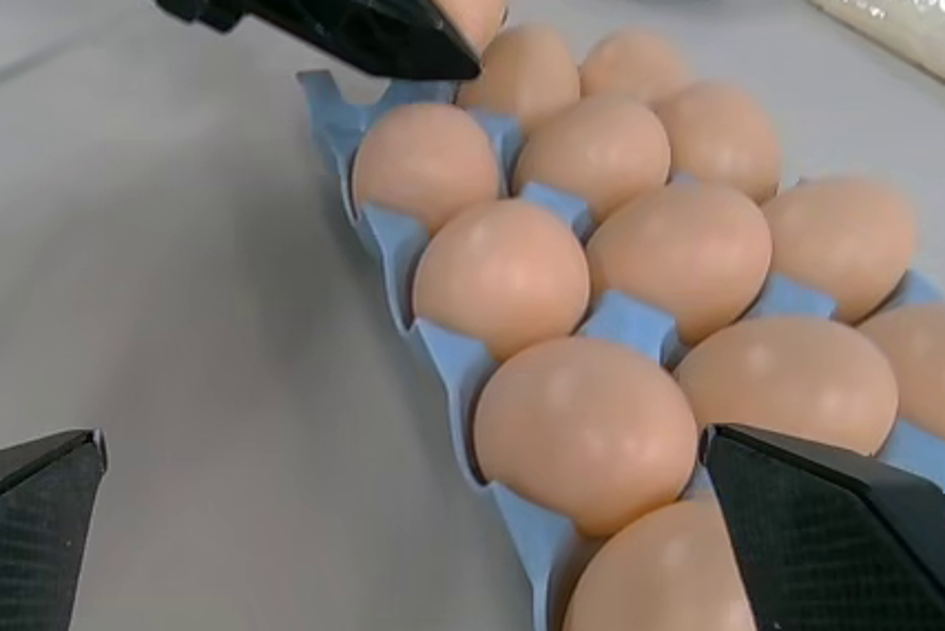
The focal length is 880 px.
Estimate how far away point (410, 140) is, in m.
0.225
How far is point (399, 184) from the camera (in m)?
0.224
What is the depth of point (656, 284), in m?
0.205
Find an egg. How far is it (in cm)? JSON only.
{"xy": [585, 430], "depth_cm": 16.1}
